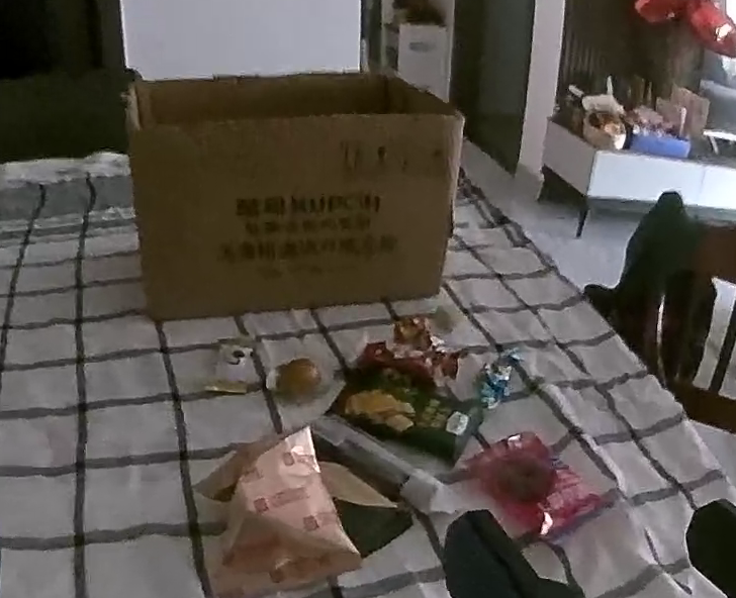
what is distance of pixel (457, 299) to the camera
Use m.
0.518 m from the camera.
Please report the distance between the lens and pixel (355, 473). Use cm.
33.0 cm, roughly.
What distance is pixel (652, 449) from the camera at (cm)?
I'd estimate 38.1 cm.
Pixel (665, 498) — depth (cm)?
Its depth is about 34.4 cm.
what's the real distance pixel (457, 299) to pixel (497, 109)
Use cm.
Around 306.7 cm, point to point.
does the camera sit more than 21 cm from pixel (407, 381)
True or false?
True.
